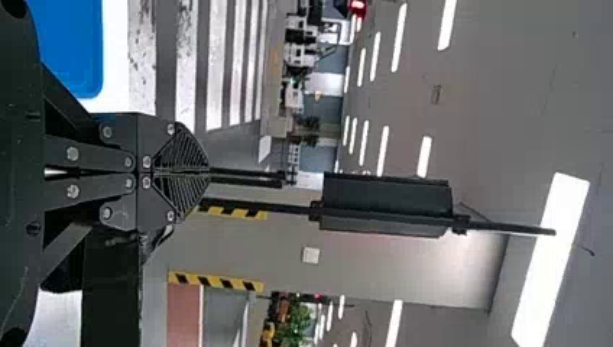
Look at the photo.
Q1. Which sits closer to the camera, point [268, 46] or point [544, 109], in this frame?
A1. Point [544, 109]

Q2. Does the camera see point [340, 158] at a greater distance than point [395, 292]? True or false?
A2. True

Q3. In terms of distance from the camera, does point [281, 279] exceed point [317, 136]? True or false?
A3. False

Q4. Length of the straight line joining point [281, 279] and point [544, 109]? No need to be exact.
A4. Approx. 2.3m

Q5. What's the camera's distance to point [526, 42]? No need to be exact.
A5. Approx. 2.5m

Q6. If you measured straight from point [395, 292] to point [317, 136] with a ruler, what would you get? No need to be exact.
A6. Approx. 7.1m

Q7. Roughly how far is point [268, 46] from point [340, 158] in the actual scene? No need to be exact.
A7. Approx. 4.4m

